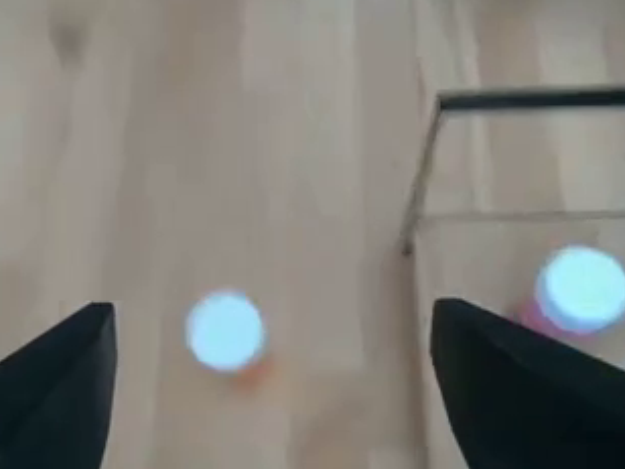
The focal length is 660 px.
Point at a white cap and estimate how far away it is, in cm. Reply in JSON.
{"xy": [583, 287], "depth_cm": 31.8}
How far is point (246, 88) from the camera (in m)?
0.548
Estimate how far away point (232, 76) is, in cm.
55.5
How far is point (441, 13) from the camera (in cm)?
55.1
